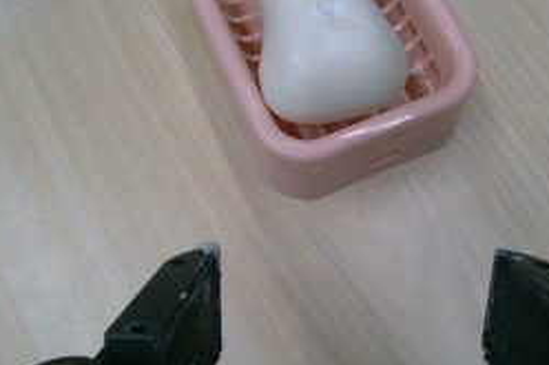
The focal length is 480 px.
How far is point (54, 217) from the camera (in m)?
0.190
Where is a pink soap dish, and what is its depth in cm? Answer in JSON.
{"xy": [315, 158], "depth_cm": 16.2}
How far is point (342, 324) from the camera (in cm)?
18.0
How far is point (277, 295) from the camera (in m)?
0.182
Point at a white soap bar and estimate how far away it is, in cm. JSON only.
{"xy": [335, 63], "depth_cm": 15.5}
